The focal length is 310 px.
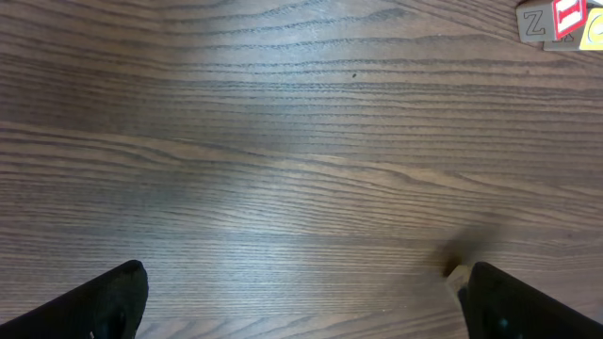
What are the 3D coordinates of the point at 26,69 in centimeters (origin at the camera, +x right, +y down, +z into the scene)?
(-16.3, -6.0, 17.9)

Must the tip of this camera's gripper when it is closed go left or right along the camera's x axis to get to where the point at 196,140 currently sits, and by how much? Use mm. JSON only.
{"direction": "left", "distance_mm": 75}

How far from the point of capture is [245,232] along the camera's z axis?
0.25 m

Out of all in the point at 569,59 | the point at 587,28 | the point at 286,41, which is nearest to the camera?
the point at 286,41

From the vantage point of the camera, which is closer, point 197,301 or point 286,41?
point 286,41

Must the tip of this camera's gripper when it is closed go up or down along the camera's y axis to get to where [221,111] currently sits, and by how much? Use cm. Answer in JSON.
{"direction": "up", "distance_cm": 7.5}

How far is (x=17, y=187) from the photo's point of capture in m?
0.20

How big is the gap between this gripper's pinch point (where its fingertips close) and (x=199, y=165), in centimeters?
15.4

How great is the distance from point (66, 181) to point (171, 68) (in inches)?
4.11

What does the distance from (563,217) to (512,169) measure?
0.12 m

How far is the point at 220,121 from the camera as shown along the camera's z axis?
0.715 ft

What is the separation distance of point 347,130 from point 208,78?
0.11 m

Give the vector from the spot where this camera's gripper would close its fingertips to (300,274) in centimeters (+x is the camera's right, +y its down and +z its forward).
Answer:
(-0.1, 6.2, 18.7)

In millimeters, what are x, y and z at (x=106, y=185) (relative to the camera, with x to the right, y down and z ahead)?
(-137, 11, 212)

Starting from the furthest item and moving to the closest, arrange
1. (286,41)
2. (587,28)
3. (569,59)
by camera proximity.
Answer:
(569,59), (587,28), (286,41)

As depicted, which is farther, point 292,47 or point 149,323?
point 149,323

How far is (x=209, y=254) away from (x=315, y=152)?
12.1cm

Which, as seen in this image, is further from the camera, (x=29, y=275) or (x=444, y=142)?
(x=444, y=142)

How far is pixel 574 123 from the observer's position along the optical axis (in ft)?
1.01

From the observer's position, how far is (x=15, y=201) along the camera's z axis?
201 mm

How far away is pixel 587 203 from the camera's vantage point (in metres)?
0.36

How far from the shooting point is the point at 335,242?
0.28 meters

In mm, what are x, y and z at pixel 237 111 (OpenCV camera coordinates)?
(-46, -42, 219)

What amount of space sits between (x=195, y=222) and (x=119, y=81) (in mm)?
112

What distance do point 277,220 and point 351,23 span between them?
0.16m

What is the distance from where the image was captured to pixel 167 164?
21.8cm

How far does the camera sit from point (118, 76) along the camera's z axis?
7.58 inches
